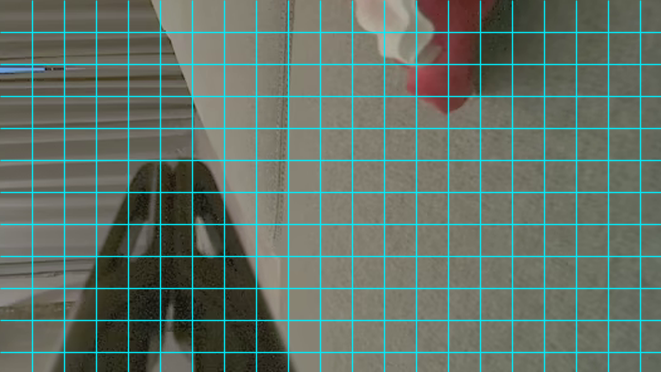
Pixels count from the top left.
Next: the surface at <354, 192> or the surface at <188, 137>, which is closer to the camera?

Looks like the surface at <354, 192>.

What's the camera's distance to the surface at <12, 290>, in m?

3.82m or so.

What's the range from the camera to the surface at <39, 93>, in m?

I'd estimate 3.49m.

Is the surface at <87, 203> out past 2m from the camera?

yes

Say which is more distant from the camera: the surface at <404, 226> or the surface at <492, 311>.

I think the surface at <404, 226>.

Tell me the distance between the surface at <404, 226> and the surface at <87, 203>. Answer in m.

Close to 3.97m.

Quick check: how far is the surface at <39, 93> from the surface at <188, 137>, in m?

Around 0.98m, point to point.

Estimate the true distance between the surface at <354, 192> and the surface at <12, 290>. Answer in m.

That's roughly 4.16m.

